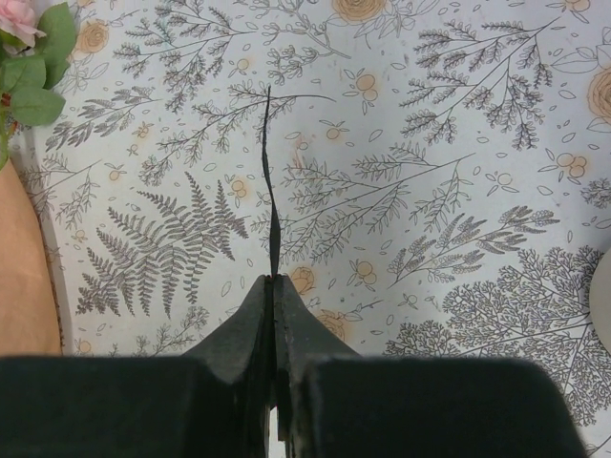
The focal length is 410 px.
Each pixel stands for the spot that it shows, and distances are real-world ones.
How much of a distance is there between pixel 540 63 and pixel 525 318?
0.164 metres

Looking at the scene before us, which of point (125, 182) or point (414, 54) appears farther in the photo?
point (125, 182)

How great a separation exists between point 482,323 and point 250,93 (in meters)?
0.227

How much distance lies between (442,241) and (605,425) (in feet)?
0.461

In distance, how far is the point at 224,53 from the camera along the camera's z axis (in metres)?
0.315

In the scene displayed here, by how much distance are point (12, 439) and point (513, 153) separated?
297mm

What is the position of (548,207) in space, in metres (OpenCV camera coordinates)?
(0.151, -0.013, 0.268)

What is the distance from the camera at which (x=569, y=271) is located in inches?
10.36

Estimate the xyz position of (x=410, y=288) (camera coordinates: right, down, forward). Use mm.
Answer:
(68, 40, 278)

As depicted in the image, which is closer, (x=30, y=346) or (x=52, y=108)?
(x=30, y=346)

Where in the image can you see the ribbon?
[275,220]

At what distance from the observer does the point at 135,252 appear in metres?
0.313

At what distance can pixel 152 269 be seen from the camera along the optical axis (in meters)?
0.310

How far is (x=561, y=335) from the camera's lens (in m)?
0.261

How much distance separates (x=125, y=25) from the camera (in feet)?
1.092

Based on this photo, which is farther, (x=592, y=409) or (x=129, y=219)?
(x=129, y=219)

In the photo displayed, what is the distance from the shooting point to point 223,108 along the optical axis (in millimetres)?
311

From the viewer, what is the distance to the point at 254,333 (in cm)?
9.1
